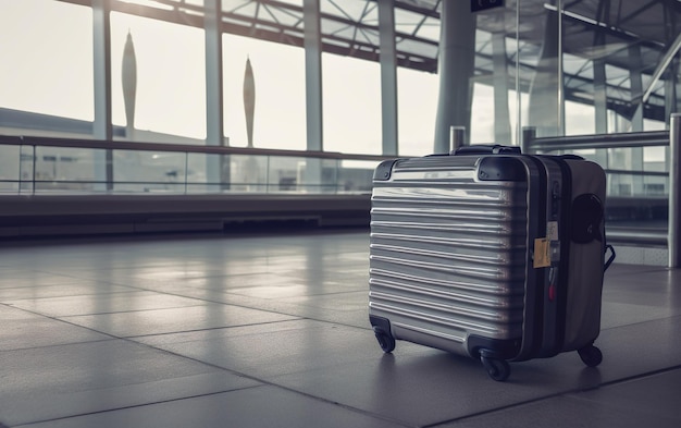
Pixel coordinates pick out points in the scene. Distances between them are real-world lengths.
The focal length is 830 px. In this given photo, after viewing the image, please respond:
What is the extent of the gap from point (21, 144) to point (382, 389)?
33.7ft

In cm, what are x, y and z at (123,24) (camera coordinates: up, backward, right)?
(374, -1641, -429)

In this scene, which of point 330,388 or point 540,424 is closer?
point 540,424

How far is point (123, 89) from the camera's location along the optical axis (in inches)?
646

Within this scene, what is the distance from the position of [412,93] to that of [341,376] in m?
19.8

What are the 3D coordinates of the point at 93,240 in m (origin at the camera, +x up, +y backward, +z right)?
(-0.36, -11.32, -3.37)

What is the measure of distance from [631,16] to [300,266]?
13.9 feet

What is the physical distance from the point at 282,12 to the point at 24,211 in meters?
11.0

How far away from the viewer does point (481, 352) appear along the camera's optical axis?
8.81 ft

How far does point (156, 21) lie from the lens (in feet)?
56.0

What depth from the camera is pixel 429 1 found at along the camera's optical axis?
74.2 feet

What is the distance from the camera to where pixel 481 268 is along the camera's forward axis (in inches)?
107

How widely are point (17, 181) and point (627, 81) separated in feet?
26.5

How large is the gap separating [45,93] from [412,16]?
10.7 meters

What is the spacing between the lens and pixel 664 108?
311 inches

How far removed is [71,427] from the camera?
2.09m

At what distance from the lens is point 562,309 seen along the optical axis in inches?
109

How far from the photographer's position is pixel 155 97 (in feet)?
56.0

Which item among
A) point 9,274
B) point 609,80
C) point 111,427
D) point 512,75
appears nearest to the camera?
point 111,427

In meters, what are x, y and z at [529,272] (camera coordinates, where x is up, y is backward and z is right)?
(-0.19, -2.67, 0.61)

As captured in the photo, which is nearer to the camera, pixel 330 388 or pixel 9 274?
pixel 330 388

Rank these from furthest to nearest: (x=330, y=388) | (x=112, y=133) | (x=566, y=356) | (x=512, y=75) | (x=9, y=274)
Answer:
(x=112, y=133)
(x=512, y=75)
(x=9, y=274)
(x=566, y=356)
(x=330, y=388)
